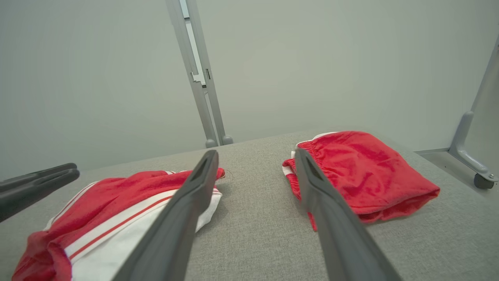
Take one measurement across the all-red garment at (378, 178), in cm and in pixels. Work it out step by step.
Actual span ≈ 14.6 cm
Opposite edges: (338, 132), (409, 214)
Span in the image = sqrt((409 - 338)^2 + (214 - 132)^2) = 108 px
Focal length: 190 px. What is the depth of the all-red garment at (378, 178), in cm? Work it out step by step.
Distance from the camera = focal length * actual span / span in the image = 190 * 14.6 / 108 = 25.7 cm
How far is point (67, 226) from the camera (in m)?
0.188
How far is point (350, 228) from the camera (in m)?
0.064
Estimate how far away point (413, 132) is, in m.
0.794
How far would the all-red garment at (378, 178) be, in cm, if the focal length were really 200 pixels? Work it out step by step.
Distance from the camera = focal length * actual span / span in the image = 200 * 14.6 / 108 = 27.0 cm
